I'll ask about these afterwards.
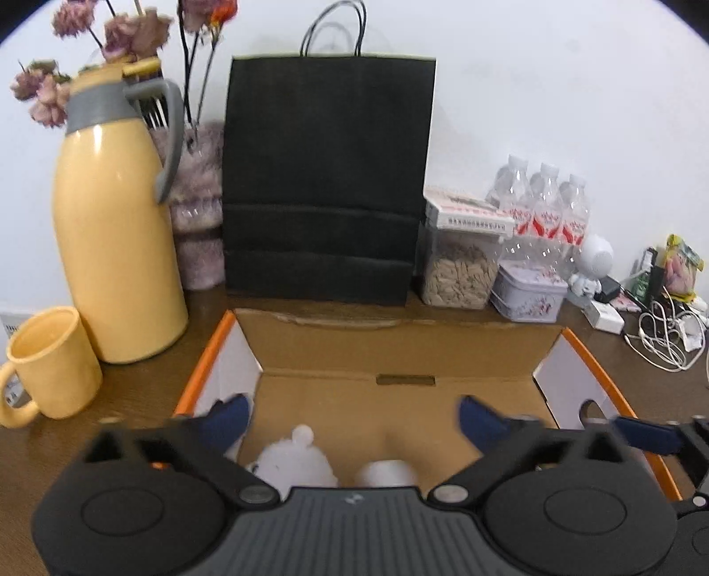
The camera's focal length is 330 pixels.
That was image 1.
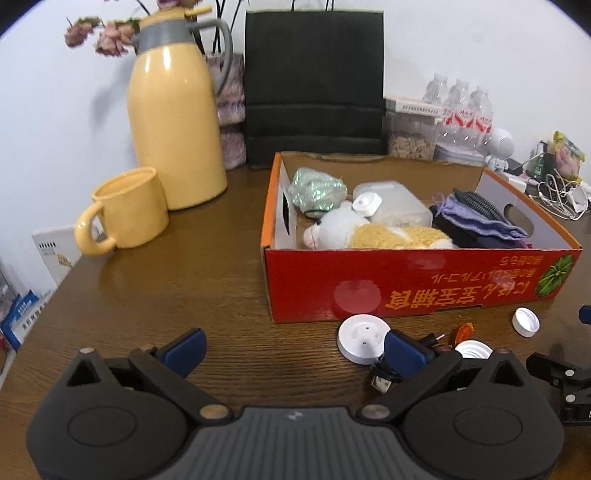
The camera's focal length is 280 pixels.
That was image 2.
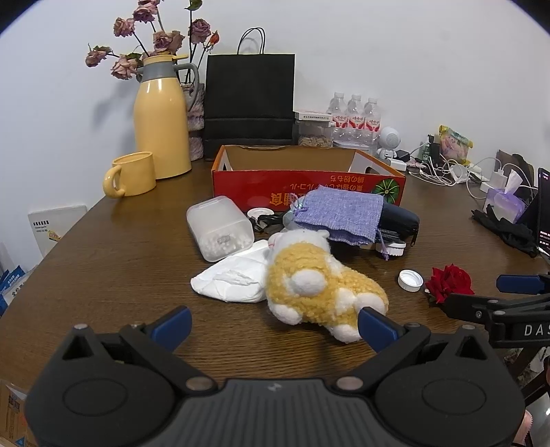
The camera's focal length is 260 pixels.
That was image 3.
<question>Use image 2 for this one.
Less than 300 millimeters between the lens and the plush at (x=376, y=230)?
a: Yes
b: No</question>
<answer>a: Yes</answer>
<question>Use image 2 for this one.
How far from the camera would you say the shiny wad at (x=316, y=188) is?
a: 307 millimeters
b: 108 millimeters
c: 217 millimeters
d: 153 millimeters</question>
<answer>a: 307 millimeters</answer>
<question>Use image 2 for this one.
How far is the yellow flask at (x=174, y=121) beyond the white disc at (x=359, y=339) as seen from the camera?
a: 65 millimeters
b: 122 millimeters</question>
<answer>b: 122 millimeters</answer>
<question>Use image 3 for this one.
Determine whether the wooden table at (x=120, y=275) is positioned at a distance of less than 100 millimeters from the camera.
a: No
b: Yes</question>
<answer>a: No</answer>
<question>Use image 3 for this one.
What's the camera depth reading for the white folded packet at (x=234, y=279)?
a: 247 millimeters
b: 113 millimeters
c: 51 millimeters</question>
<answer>a: 247 millimeters</answer>
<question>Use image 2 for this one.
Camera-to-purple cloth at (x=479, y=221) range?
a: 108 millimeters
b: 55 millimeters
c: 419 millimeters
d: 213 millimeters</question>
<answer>d: 213 millimeters</answer>
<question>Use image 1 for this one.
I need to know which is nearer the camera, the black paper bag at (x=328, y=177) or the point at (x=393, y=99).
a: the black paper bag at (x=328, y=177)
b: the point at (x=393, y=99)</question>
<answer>b: the point at (x=393, y=99)</answer>
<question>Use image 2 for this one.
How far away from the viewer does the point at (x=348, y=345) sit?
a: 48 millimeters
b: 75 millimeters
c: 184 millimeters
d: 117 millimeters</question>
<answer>c: 184 millimeters</answer>
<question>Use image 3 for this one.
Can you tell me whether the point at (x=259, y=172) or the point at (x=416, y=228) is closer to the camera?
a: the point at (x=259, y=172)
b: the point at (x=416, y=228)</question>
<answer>b: the point at (x=416, y=228)</answer>
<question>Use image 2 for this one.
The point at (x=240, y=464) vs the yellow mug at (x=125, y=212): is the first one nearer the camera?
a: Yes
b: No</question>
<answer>a: Yes</answer>
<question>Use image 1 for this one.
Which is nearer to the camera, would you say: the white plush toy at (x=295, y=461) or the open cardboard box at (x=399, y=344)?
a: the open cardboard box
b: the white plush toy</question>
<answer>b: the white plush toy</answer>
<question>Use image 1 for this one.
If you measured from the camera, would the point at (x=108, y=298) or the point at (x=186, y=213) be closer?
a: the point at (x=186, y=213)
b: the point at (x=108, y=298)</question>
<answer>b: the point at (x=108, y=298)</answer>
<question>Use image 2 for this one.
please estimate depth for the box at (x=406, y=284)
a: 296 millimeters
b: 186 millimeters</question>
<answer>b: 186 millimeters</answer>
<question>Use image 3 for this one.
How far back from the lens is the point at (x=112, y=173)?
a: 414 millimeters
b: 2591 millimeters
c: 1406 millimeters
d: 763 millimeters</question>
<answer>a: 414 millimeters</answer>
